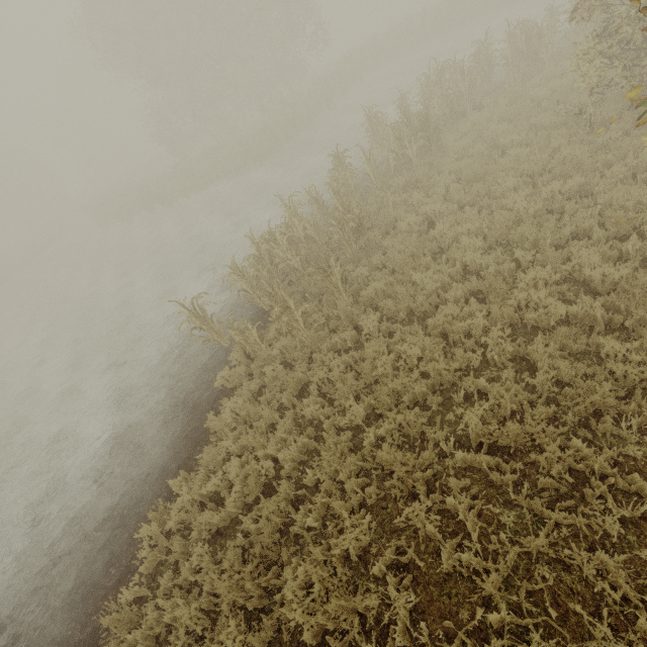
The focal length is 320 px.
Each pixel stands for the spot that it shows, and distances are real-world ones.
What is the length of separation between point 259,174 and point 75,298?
13.8 metres

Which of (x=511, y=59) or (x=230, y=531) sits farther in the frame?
(x=511, y=59)

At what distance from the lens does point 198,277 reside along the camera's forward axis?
13859mm

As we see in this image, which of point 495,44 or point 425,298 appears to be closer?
point 425,298

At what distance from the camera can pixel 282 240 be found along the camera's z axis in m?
9.68

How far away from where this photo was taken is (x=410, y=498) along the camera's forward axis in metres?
4.78

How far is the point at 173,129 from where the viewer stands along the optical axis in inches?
1057

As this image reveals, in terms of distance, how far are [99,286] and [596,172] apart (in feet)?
75.7

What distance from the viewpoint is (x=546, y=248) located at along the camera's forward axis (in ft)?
20.3

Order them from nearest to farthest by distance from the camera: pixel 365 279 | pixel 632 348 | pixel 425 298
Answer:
pixel 632 348
pixel 425 298
pixel 365 279

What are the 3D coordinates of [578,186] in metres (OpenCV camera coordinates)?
(5.80, -3.11, 7.36)

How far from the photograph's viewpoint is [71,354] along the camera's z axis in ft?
47.0

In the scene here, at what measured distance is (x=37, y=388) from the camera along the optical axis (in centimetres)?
1345

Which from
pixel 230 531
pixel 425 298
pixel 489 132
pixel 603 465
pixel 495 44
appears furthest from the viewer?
pixel 495 44

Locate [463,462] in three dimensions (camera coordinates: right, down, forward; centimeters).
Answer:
(203, 201, 468)

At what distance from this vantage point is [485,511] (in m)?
4.22

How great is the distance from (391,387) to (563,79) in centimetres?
1182

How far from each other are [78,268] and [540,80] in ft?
99.4

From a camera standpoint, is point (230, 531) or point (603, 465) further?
point (230, 531)
